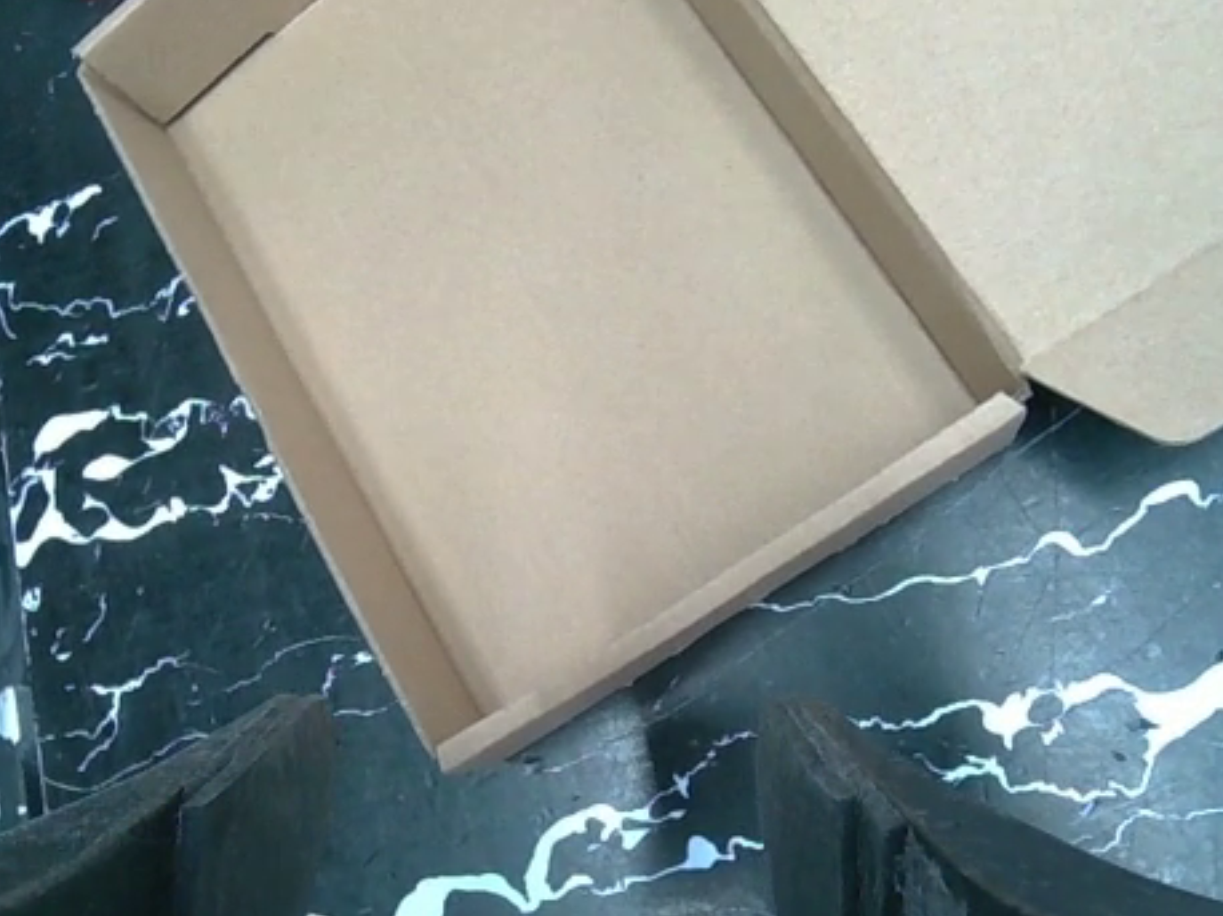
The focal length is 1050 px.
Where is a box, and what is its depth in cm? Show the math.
Pixel: (588, 324)
Endpoints: (257, 407), (810, 72)
Span in the image = sqrt((810 - 257)**2 + (407 - 72)**2) = 647 px
True span ~ 13.6 cm
Distance = focal length * true span / span in the image = 1050 * 13.6 / 647 = 22.1 cm
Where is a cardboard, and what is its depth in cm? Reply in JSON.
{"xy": [1146, 169], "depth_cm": 17.8}
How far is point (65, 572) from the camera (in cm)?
28.6
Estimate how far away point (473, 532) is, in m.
0.25
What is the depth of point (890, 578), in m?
0.22
